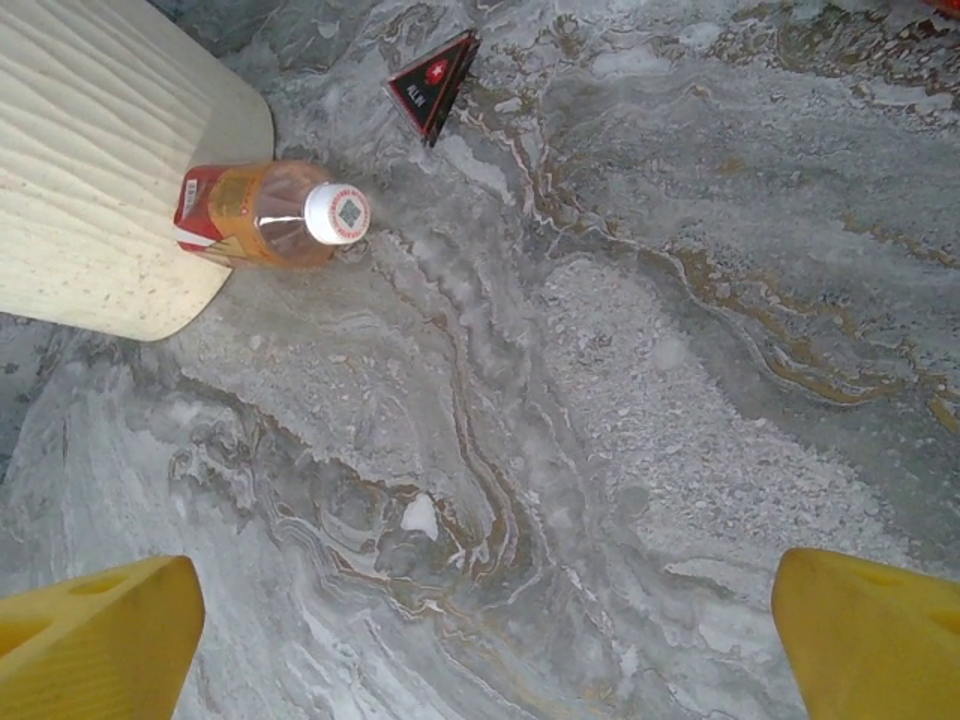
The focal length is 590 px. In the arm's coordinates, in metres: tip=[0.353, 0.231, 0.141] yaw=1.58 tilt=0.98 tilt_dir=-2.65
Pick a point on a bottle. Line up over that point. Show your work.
Bottle: at (270, 215)
Where the gripper would land: (708, 586)
Offset right in the image ≈ -0.174 m
Offset up in the image ≈ 0.185 m
Image right, in the arm's axes = (cos(yaw), sin(yaw)) = (cos(1.58), sin(1.58)) = (-0.009, 1.000)
Image up, in the arm's axes = (-sin(yaw), cos(yaw)) = (-1.000, -0.009)
Move = offset right * image right + offset up * image up = -0.174 * (-0.009, 1.000) + 0.185 * (-1.000, -0.009) = (-0.183, -0.176) m
New position = tip + move = (0.353, 0.231) + (-0.183, -0.176) = (0.170, 0.055) m
Length of the move = sqrt((-0.183)^2 + (-0.176)^2) = 0.254 m
Lined up before the move (within 0.02 m)? 0.254 >= 0.02, so no
